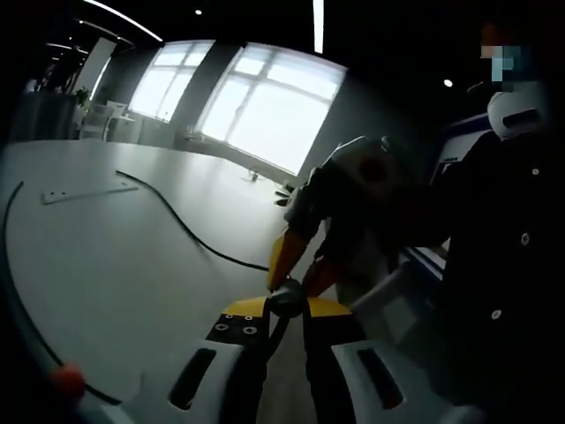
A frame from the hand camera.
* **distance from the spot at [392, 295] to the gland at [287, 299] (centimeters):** 25.9
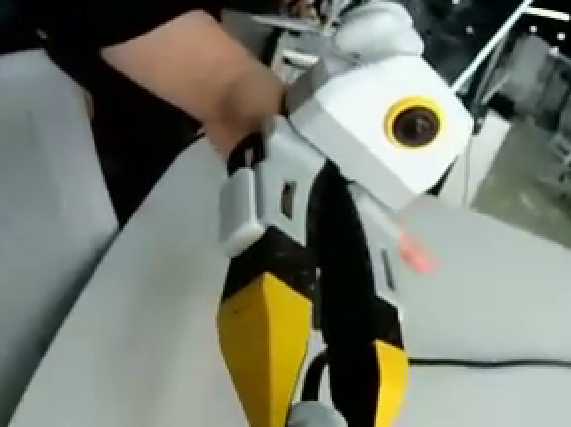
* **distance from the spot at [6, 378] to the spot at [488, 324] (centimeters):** 42.6
